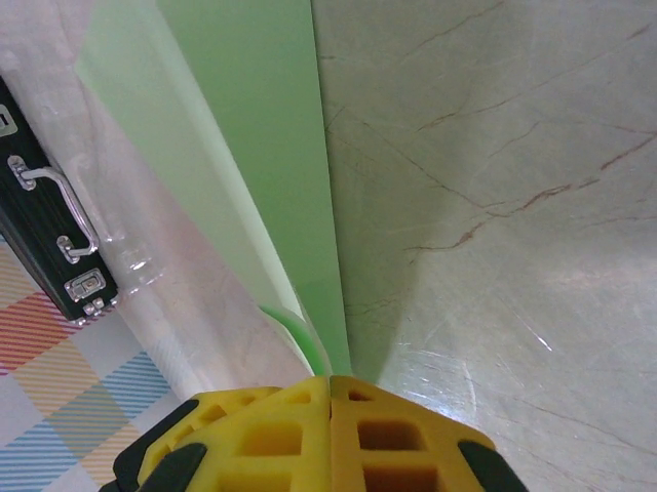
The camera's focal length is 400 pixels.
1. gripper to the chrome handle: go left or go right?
left
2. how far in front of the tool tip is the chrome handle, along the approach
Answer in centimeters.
31.8 cm
